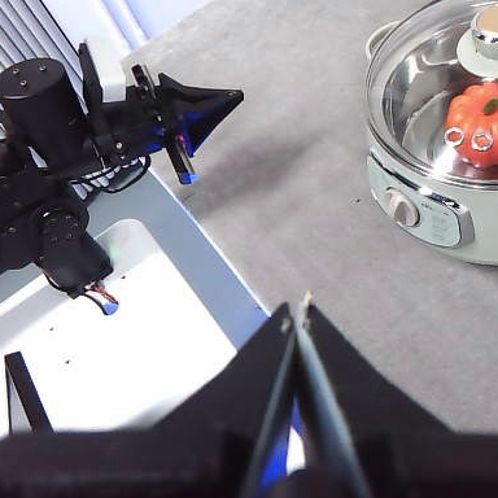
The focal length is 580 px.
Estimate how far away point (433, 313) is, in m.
0.541
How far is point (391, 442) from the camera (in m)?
0.060
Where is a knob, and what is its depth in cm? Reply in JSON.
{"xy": [403, 212], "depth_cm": 51.2}
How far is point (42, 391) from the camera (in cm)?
59.1
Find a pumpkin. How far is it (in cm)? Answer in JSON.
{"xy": [492, 118], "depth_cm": 52.0}
